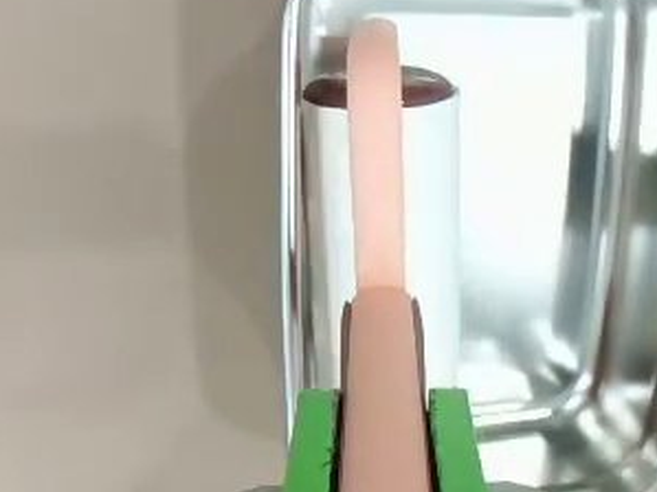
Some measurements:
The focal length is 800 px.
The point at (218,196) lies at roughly 251 mm from the camera.
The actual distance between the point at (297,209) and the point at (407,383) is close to 72 mm.
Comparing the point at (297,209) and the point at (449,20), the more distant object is the point at (449,20).
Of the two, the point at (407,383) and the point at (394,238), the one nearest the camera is the point at (407,383).
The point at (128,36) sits 232 mm from the camera.
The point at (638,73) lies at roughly 243 mm from the camera.
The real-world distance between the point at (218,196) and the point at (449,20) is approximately 91 mm.
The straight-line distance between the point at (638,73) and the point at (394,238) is 131 mm.
